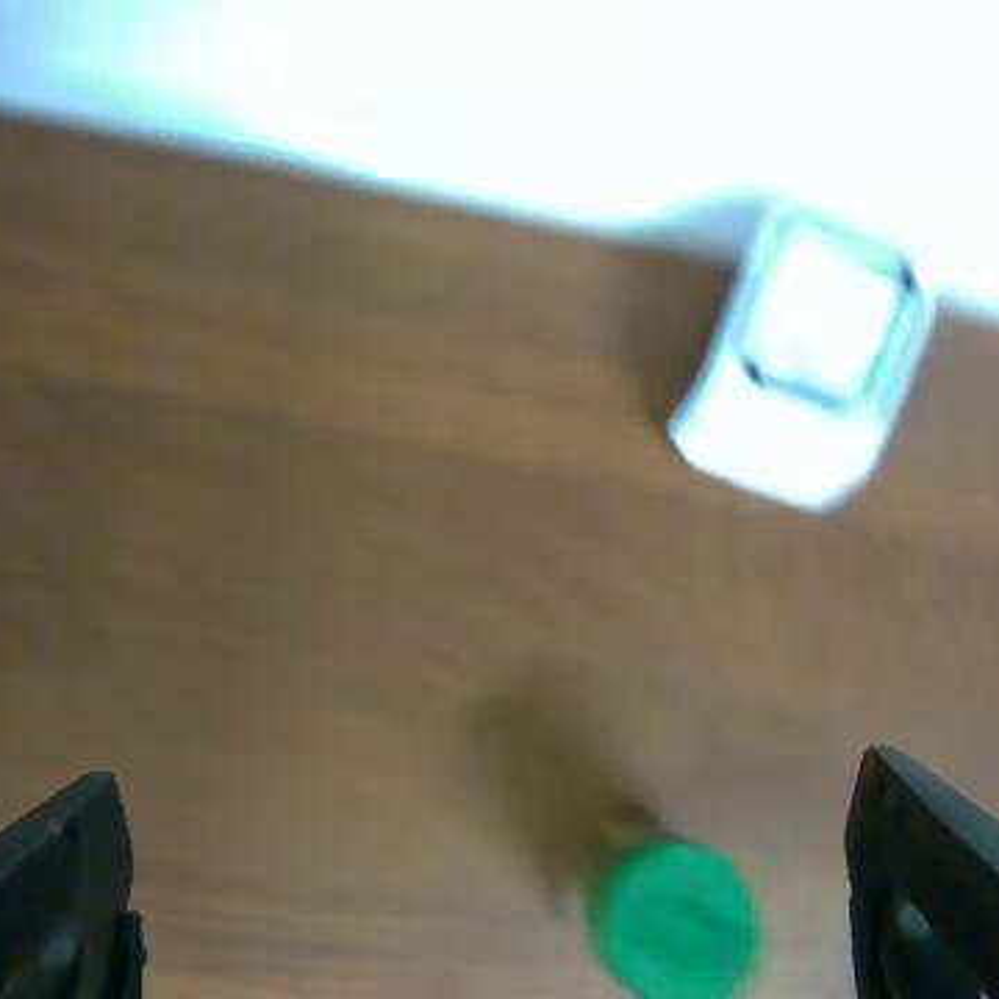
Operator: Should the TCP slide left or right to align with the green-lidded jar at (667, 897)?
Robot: right
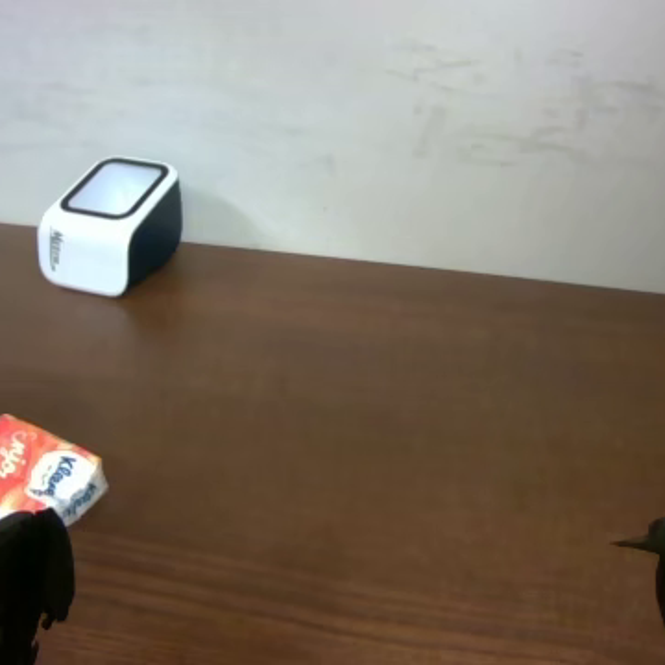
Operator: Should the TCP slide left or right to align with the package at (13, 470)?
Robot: left
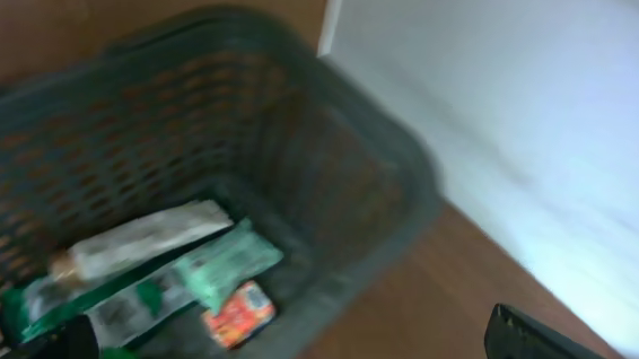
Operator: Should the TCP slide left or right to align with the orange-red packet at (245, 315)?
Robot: left
